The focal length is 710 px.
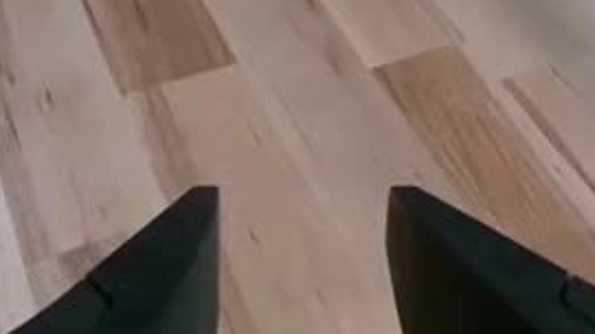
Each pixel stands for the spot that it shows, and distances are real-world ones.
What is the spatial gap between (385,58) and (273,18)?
1.75 inches

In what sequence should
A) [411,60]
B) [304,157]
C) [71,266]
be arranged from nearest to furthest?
[71,266] < [304,157] < [411,60]

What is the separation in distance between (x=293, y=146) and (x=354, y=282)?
0.050 meters

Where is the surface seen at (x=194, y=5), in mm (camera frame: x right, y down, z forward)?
(-39, -62, 265)

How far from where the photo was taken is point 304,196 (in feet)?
0.735

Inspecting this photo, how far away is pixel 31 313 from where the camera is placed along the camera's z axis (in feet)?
0.623

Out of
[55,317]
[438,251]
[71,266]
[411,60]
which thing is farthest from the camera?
[411,60]

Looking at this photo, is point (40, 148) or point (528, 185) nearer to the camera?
point (40, 148)

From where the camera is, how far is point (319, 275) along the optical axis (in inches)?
8.27

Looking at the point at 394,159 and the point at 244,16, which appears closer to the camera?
the point at 394,159

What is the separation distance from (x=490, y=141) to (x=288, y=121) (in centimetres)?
7.0

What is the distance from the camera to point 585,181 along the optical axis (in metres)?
0.244

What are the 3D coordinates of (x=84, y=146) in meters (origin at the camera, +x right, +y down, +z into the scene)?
(-0.067, -0.007, 0.222)

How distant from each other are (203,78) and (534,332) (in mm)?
192

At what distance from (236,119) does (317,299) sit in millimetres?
67

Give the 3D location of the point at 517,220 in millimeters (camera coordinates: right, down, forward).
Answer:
(69, 16, 232)

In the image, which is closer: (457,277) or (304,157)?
(457,277)

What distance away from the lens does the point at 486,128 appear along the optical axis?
251 millimetres

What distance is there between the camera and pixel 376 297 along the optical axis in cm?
20.9

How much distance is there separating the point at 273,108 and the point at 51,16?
0.089m

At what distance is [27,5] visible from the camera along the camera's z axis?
252 mm

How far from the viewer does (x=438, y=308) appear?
88 mm

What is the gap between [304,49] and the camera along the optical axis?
26.0cm
